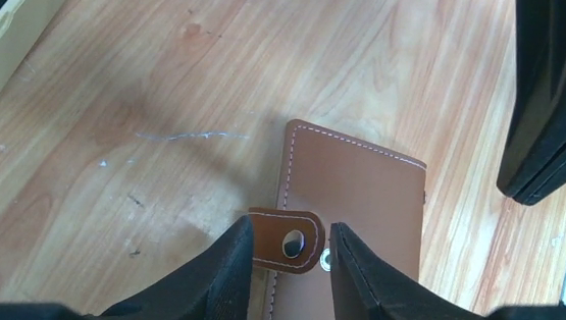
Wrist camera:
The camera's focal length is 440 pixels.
The camera sees point (386, 305) at a depth of 76 millimeters.
In this image, point (392, 201) is behind point (117, 229) by roughly 36 millimeters.
Point (105, 216) has a depth from the camera of 154 millimeters.
